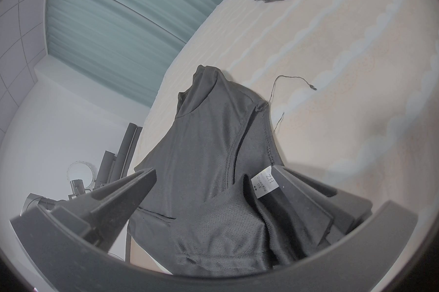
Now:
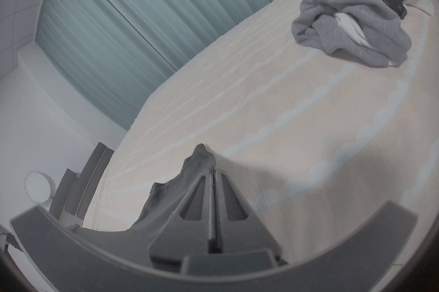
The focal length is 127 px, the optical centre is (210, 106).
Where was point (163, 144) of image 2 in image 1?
[182, 84]
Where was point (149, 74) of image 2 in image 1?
[162, 52]
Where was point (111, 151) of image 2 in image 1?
[141, 127]
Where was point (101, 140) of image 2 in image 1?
[131, 120]
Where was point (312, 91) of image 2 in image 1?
[250, 23]
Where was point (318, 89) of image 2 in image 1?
[253, 21]
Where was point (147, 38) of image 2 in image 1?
[153, 21]
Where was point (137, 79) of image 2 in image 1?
[152, 60]
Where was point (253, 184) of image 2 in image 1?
[221, 69]
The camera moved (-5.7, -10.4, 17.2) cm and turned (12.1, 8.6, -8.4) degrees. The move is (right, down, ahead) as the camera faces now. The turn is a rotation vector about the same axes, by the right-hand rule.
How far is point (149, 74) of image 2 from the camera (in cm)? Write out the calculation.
In image 1: (162, 52)
Lens distortion: too large to triangulate
Depth ≈ 144.1 cm
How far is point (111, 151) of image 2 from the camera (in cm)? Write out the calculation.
In image 1: (141, 127)
Lens distortion: too large to triangulate
Depth ≈ 167.4 cm
